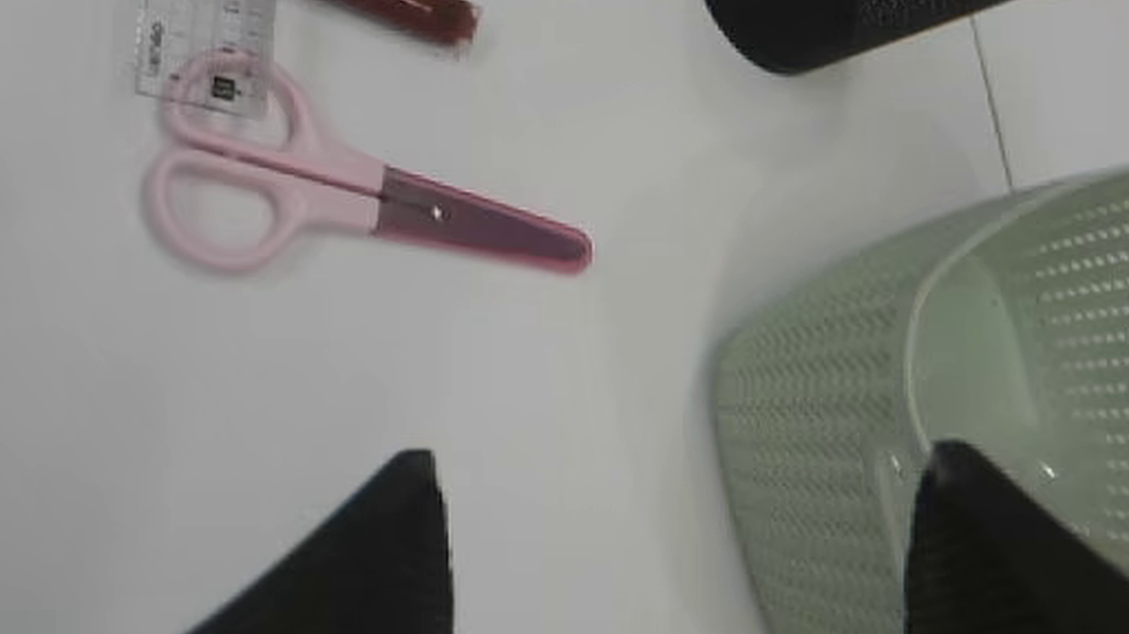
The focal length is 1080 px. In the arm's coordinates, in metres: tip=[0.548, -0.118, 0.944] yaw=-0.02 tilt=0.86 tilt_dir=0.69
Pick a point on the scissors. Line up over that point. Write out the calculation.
Scissors: at (341, 195)
Spot straight below the gripper: (165, 415)
Error right in the image ≈ 0.039 m
Error up in the image ≈ 0.054 m
Image right, in the arm's axes = (cos(yaw), sin(yaw)) = (cos(-0.02), sin(-0.02)) = (1.000, -0.020)
Image up, in the arm's axes = (-sin(yaw), cos(yaw)) = (0.020, 1.000)
Move = error right × image right + error up × image up = 0.039 × (1.000, -0.020) + 0.054 × (0.020, 1.000) = (0.040, 0.053) m
Target = tip + move = (0.548, -0.118) + (0.040, 0.053) = (0.588, -0.065) m
Length of the move = √(0.040² + 0.053²) = 0.066 m
Lined up before the move (within 0.02 m)? 0.066 ≥ 0.02, so no
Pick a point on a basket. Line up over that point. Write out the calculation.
Basket: at (1015, 425)
Spot straight below the gripper: (165, 415)
Error right in the image ≈ 0.331 m
Error up in the image ≈ -0.018 m
Image right, in the arm's axes = (cos(yaw), sin(yaw)) = (cos(-0.02), sin(-0.02)) = (1.000, -0.020)
Image up, in the arm's axes = (-sin(yaw), cos(yaw)) = (0.020, 1.000)
Move = error right × image right + error up × image up = 0.331 × (1.000, -0.020) + (-0.018) × (0.020, 1.000) = (0.331, -0.025) m
Target = tip + move = (0.548, -0.118) + (0.331, -0.025) = (0.879, -0.143) m
Length of the move = √(0.331² + (-0.025)²) = 0.332 m
Lined up before the move (within 0.02 m)? 0.332 ≥ 0.02, so no
